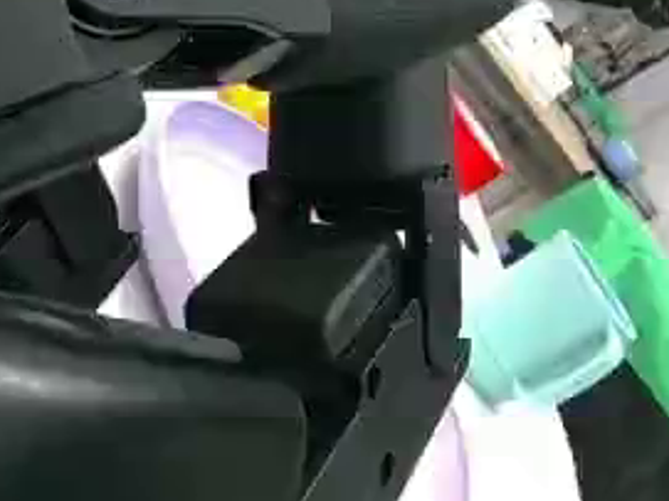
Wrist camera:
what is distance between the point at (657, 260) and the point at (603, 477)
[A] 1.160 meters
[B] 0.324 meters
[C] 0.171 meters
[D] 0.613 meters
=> B
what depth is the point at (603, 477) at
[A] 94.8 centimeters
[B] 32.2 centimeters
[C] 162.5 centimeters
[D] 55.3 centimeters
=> A
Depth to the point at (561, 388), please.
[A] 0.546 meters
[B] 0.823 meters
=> A
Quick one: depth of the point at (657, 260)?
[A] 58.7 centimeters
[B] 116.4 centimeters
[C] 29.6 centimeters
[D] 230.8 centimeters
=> B
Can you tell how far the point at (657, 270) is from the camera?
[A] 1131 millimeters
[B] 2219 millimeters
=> A
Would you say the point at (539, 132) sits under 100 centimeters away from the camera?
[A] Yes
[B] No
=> B
